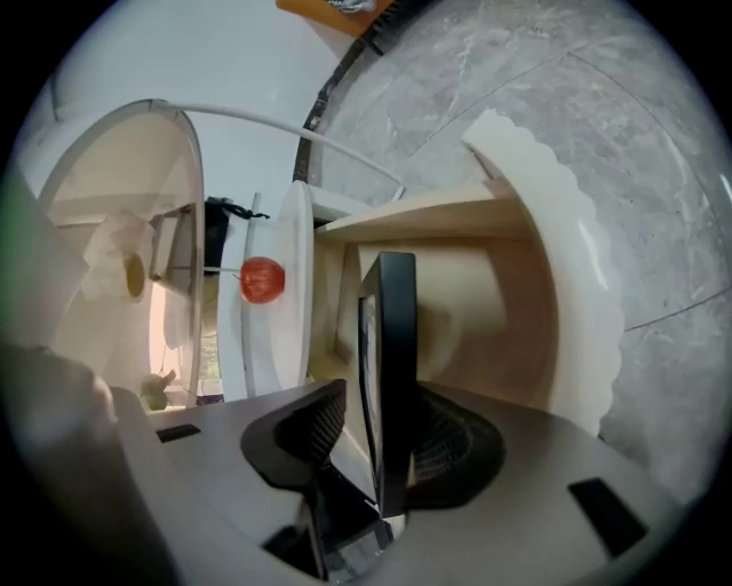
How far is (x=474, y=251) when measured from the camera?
146mm

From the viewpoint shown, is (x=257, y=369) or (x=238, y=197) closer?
(x=257, y=369)

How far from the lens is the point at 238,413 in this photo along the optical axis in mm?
52

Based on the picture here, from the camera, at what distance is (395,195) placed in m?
0.349

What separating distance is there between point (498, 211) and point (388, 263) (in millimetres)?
70

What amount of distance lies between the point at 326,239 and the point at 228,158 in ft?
3.597

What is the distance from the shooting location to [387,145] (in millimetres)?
390

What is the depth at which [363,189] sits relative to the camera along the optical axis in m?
0.468

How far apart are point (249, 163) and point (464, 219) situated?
1.252 m

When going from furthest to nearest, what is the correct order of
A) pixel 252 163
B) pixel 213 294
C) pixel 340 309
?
1. pixel 252 163
2. pixel 213 294
3. pixel 340 309

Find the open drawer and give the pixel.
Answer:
(519, 332)

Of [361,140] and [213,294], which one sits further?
[213,294]

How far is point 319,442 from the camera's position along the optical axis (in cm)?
8.0

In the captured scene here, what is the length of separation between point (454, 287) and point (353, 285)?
6.91 inches

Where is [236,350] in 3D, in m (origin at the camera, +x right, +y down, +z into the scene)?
(-0.520, 0.223, 0.568)

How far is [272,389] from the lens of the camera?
2.023ft

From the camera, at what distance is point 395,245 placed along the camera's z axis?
22.8 cm

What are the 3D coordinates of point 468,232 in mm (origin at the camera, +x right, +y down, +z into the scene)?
(87, -54, 136)
